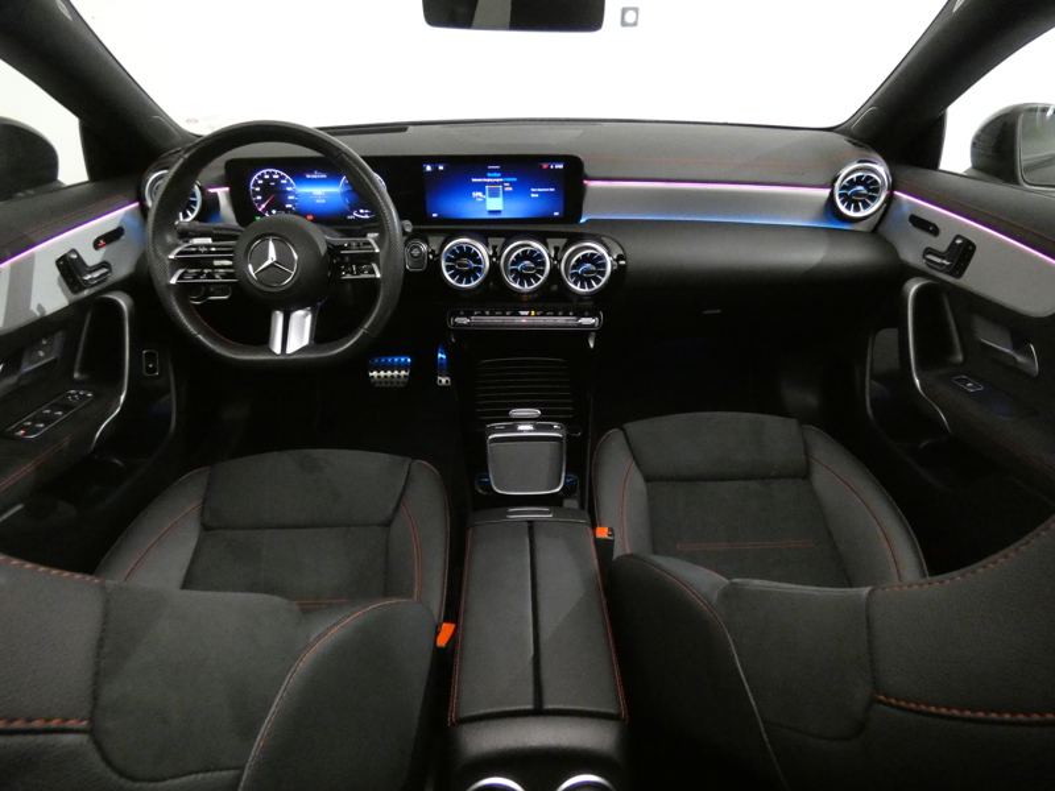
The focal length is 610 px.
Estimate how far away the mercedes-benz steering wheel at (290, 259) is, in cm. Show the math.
Opposite edges: (146, 244), (404, 244)
True size ≈ 38.3 cm
Size in the image = 404 − 146 = 258 px
Distance = focal length × true size ÷ size in the image = 610 × 38.3 ÷ 258 = 90.6 cm
